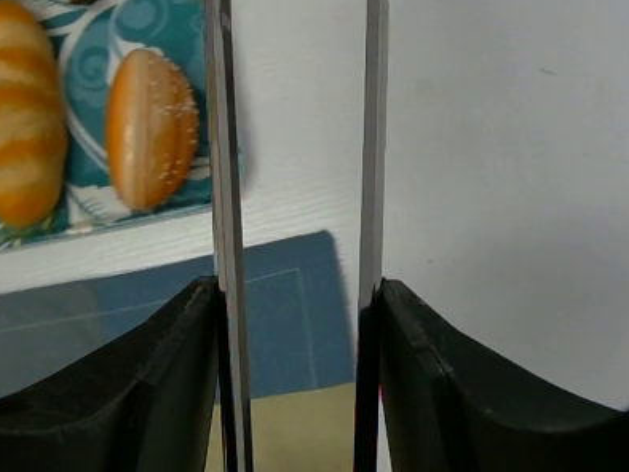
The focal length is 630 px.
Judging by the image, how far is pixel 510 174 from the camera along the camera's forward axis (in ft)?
1.108

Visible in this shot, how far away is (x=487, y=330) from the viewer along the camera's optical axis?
1.105 ft

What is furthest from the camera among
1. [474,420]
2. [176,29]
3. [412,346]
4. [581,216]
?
[176,29]

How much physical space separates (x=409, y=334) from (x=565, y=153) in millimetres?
263

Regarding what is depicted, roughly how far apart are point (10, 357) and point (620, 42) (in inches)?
15.06

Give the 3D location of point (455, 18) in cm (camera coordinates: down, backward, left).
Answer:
(-12.0, -34.3, -7.8)

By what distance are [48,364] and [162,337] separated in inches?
11.42

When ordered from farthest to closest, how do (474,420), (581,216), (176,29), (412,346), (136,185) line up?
(176,29)
(581,216)
(136,185)
(412,346)
(474,420)

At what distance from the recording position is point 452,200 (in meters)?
0.341

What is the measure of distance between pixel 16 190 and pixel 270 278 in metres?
0.146

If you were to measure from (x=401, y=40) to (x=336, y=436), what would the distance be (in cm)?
21.8

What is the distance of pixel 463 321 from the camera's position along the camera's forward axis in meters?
0.338

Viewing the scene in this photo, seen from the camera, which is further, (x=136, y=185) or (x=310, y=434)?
(x=310, y=434)

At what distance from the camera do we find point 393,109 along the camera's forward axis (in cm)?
34.5

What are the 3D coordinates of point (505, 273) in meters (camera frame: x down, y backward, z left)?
(0.020, -0.337, -0.101)

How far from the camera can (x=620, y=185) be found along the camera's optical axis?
0.331 metres

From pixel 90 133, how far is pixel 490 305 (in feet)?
0.803

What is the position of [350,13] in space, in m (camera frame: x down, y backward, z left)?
(-0.126, -0.349, -0.020)

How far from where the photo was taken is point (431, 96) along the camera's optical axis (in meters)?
0.343

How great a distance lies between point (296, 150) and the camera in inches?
13.79

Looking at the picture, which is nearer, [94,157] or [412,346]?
[412,346]

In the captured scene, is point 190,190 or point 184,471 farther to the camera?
point 190,190

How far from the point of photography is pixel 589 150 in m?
0.333
